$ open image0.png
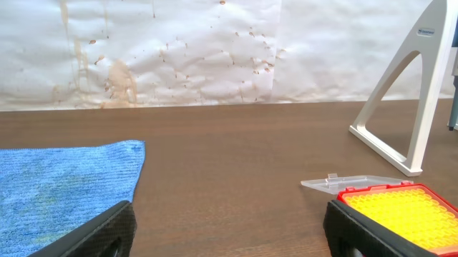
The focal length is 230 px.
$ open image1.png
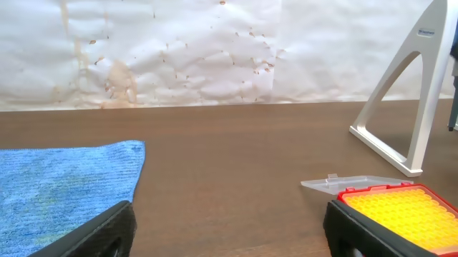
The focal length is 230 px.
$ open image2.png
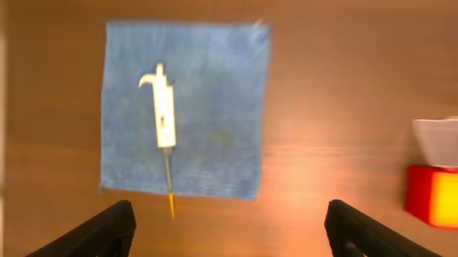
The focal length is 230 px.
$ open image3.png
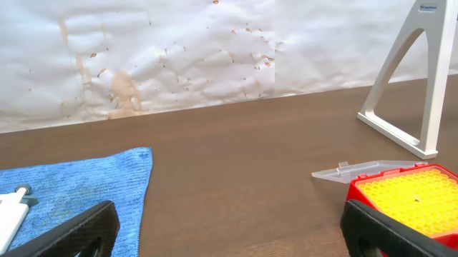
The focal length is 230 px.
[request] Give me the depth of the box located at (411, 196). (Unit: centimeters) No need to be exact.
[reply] Maybe 25 centimetres.
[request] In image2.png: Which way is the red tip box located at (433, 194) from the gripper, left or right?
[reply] I'd say right.
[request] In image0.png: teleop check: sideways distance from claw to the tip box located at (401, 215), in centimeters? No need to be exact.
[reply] My estimate is 19 centimetres to the right.
